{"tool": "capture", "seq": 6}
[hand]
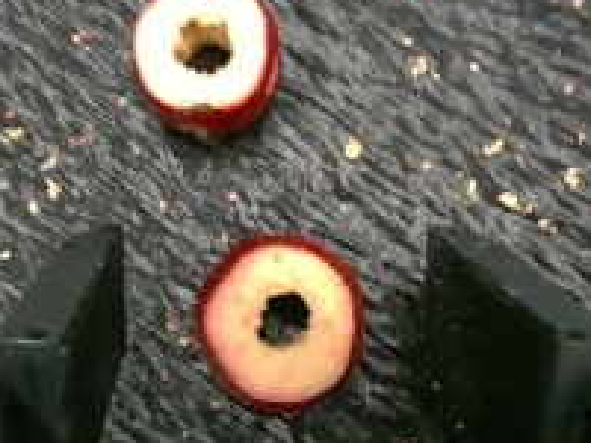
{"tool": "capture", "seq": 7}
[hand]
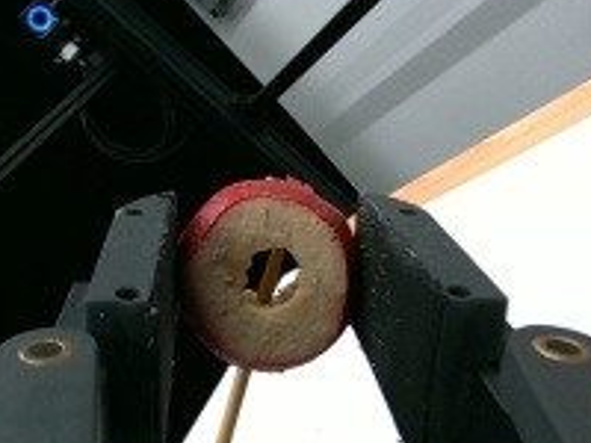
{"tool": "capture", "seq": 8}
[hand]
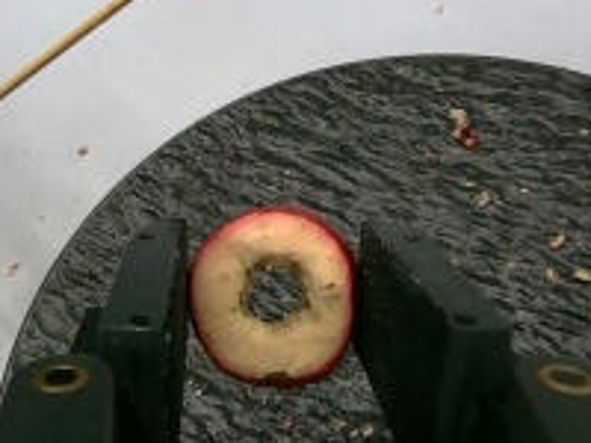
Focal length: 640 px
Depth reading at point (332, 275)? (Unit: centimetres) Roughly 10.0 centimetres.
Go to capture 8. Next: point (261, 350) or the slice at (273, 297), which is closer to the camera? Point (261, 350).
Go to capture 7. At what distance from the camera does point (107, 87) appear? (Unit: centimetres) Roughly 149.9 centimetres.
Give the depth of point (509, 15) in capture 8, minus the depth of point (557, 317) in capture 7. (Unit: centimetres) -4.6 centimetres.
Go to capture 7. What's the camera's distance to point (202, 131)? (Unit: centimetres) Roughly 158.2 centimetres.
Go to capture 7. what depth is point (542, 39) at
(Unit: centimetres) Roughly 144.3 centimetres.
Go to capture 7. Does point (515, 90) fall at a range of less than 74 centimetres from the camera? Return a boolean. False
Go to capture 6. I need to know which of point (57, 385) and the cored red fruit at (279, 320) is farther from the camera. The cored red fruit at (279, 320).
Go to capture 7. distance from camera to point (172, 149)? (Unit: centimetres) Roughly 154.2 centimetres.
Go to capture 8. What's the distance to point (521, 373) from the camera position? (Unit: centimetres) Roughly 6.9 centimetres.
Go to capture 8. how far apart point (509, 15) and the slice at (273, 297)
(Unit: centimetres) Roughly 12.9 centimetres.
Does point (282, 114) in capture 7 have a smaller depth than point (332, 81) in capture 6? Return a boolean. False
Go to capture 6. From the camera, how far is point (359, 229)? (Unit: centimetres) Roughly 13.1 centimetres.
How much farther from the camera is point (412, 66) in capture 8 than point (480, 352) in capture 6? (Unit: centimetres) 11.2 centimetres.
